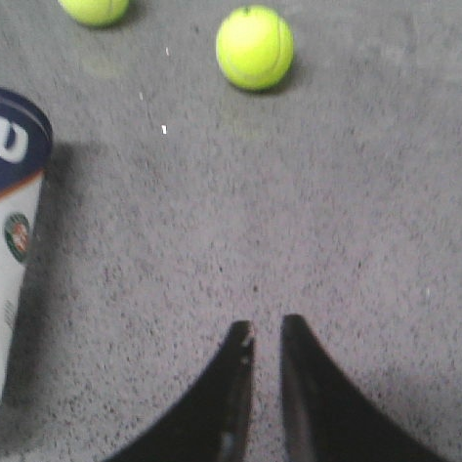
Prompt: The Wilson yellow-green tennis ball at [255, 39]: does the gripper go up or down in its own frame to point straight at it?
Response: Move up.

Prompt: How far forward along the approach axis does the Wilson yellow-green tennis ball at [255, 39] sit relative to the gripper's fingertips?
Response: Close to 12.4 inches.

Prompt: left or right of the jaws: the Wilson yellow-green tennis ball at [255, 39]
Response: Looks like left.

